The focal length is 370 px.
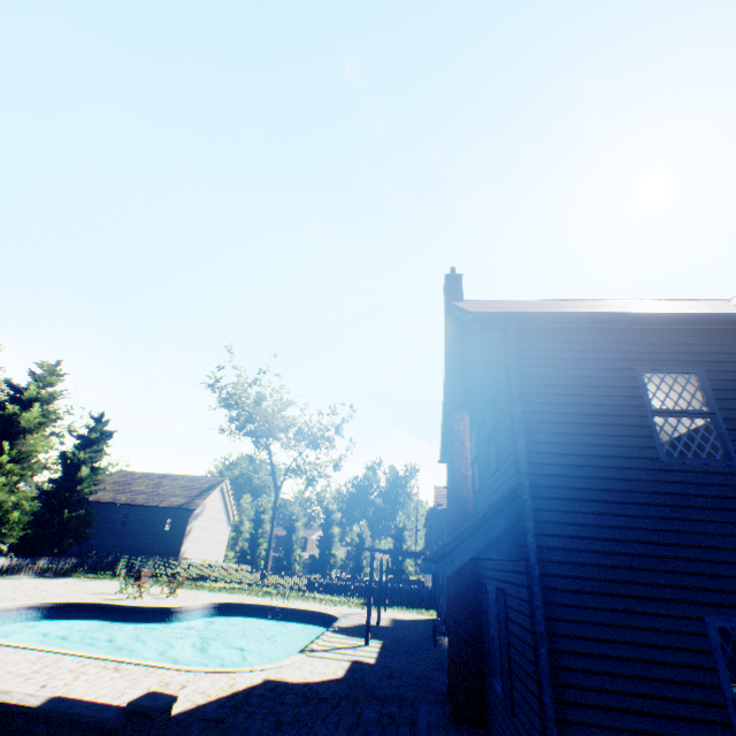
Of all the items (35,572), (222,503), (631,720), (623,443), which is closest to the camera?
(631,720)

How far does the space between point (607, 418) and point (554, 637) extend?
3.22 m

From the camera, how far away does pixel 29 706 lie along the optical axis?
488 cm

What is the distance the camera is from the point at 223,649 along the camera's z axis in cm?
1934

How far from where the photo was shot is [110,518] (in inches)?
1624

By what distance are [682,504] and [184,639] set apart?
842 inches

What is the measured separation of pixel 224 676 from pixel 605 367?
1093cm

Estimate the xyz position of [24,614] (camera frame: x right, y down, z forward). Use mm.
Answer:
(-14102, 10133, 15117)

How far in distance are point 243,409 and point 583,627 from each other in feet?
136

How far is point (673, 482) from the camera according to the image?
5332 mm

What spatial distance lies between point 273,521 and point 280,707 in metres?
34.1

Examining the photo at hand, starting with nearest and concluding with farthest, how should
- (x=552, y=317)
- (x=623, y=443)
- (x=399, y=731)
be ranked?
(x=623, y=443) < (x=552, y=317) < (x=399, y=731)

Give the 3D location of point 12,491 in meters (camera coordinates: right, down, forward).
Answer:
(-22.50, 7.82, 23.27)

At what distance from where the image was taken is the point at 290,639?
19.6m

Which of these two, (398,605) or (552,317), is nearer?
(552,317)

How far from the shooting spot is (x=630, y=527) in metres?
5.13

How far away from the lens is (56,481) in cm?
2992

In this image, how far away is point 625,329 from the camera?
641 cm

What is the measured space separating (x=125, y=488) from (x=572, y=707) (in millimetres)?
52444

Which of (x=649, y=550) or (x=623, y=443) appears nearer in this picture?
(x=649, y=550)

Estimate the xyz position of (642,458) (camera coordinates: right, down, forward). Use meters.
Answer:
(4.12, 1.35, 5.52)

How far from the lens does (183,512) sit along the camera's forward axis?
40.7 meters

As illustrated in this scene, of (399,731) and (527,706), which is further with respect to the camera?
(399,731)
